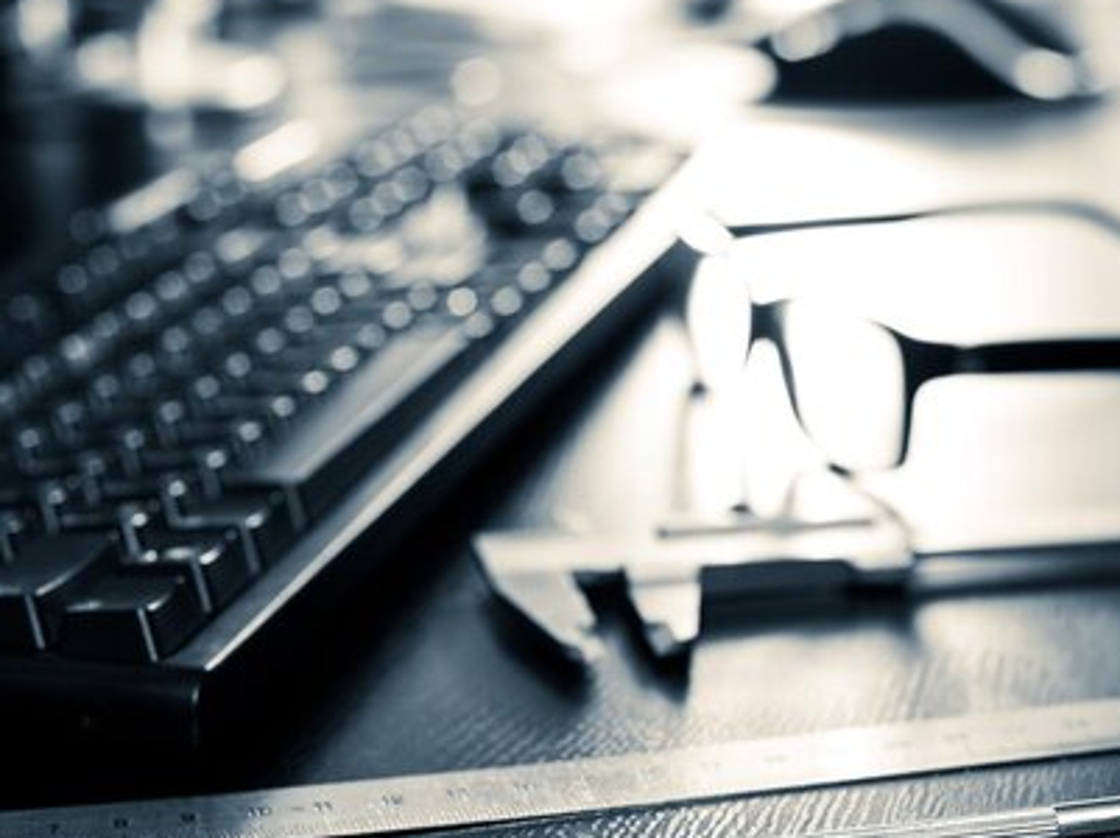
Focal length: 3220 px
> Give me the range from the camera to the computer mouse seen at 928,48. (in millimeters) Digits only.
993
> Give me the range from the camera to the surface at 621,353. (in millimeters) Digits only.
651
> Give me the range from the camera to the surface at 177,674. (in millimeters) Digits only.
430
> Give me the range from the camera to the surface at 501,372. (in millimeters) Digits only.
572
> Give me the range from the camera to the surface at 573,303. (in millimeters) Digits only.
621
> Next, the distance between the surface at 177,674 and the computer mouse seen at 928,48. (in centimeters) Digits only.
60.7
